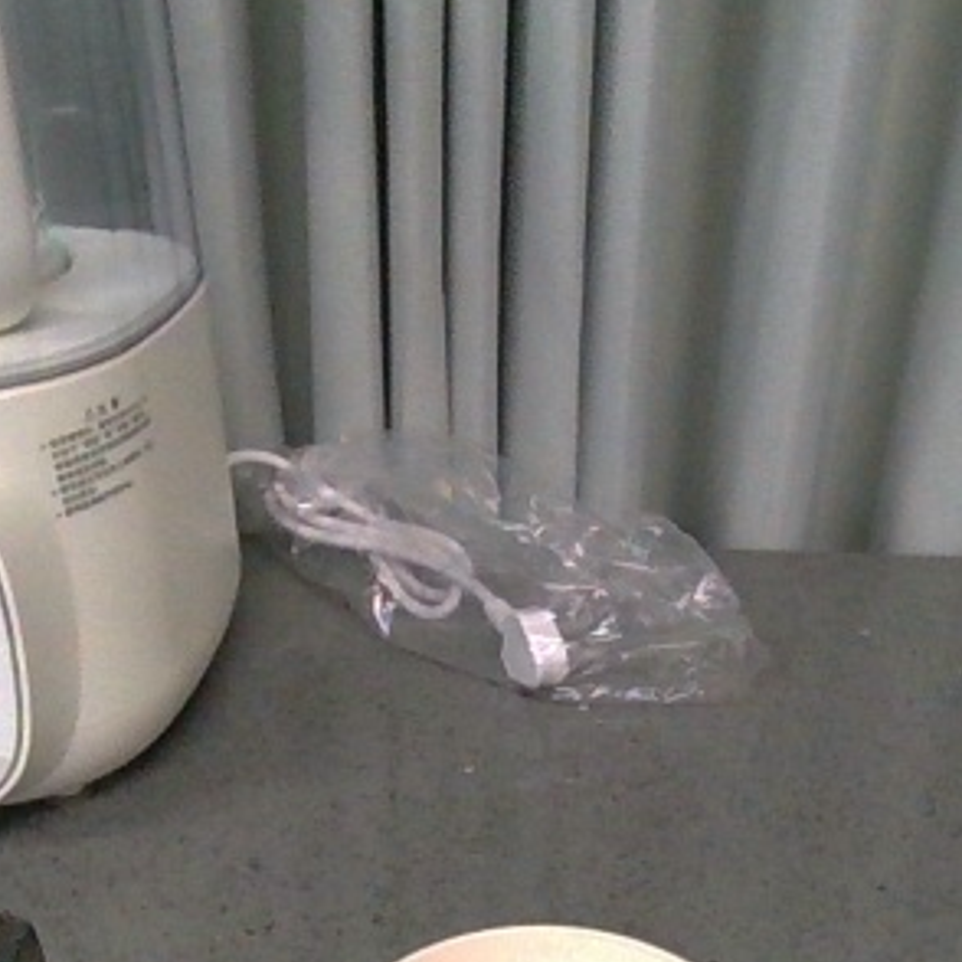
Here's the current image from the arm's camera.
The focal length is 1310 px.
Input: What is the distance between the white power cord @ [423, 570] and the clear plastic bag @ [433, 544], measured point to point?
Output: approximately 1.4 cm
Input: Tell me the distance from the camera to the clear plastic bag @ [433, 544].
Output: approximately 59.6 cm
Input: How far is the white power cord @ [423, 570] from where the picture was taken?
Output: approximately 59.2 cm
